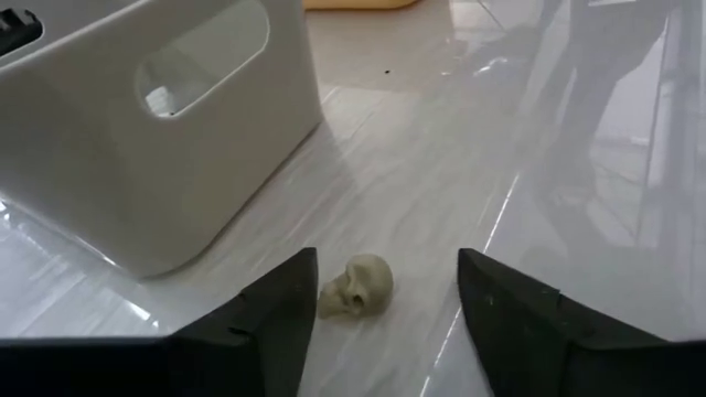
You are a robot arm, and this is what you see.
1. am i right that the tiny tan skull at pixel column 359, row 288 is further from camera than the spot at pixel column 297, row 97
No.
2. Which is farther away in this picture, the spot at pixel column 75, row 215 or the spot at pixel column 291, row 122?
The spot at pixel column 291, row 122.
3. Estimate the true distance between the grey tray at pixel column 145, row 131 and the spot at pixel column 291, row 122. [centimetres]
~6.7 centimeters.
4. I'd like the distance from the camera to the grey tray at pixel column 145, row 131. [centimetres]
~10.2 centimeters.
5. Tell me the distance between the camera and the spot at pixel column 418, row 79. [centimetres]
~19.3 centimeters.
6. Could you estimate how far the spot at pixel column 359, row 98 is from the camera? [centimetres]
~19.2 centimeters.
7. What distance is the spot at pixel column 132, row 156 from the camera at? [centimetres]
~10.2 centimeters.
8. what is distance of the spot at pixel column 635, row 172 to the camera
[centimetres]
~12.2 centimeters.
